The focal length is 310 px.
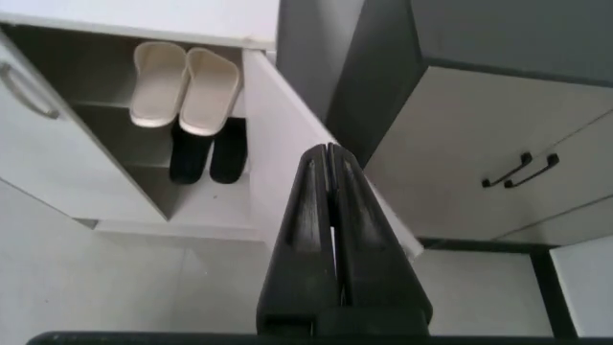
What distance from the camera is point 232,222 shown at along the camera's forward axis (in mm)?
939

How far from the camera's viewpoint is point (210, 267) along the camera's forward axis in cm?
101.5

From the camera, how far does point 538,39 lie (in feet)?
1.464

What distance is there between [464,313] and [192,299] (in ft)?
3.000

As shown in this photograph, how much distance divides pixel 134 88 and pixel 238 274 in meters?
0.672

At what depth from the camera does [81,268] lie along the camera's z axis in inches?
38.25

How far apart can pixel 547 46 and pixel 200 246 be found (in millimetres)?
1005

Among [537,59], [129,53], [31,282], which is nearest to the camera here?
[537,59]

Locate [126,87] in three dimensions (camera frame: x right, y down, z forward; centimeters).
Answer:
(-32.6, -15.0, 57.0)

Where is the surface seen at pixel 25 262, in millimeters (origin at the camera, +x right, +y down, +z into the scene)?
(-870, 291, 962)

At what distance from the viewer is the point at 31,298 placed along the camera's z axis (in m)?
0.927

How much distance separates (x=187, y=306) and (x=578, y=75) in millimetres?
1076

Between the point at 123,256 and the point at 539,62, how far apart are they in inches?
45.34

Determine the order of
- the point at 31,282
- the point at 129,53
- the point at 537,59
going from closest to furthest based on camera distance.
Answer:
the point at 537,59
the point at 129,53
the point at 31,282

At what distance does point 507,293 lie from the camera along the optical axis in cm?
111.8

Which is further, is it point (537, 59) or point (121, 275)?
point (121, 275)

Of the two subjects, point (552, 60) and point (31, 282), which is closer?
point (552, 60)

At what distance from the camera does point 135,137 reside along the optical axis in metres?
0.796

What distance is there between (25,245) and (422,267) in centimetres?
133.0

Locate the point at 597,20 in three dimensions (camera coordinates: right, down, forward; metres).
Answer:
(0.476, -0.241, 0.502)

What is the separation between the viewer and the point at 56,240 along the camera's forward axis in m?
0.996

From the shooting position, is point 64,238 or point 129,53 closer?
point 129,53

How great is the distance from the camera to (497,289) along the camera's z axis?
1117 mm
